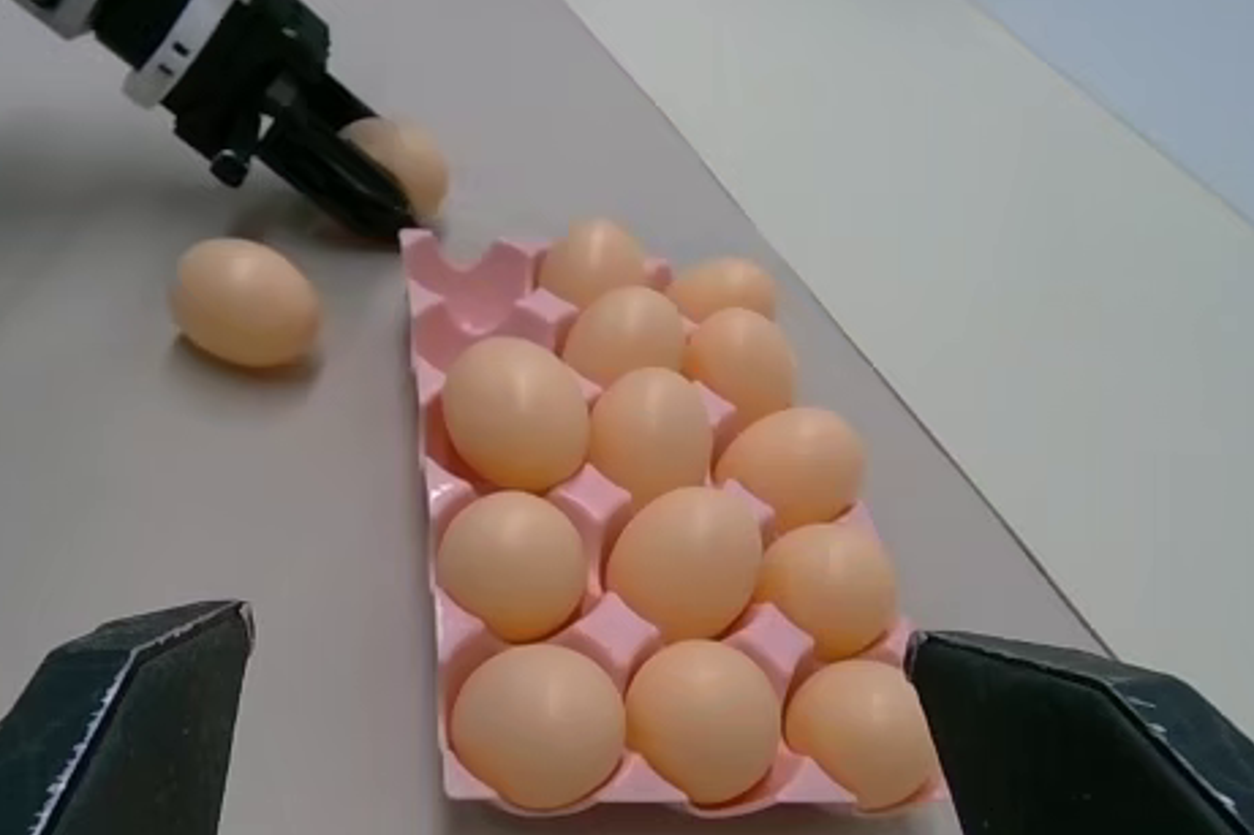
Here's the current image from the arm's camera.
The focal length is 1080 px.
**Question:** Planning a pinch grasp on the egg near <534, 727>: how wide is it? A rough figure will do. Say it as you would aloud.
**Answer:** thirty-nine millimetres

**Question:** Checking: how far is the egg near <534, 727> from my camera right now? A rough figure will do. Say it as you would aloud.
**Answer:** two hundred forty-three millimetres

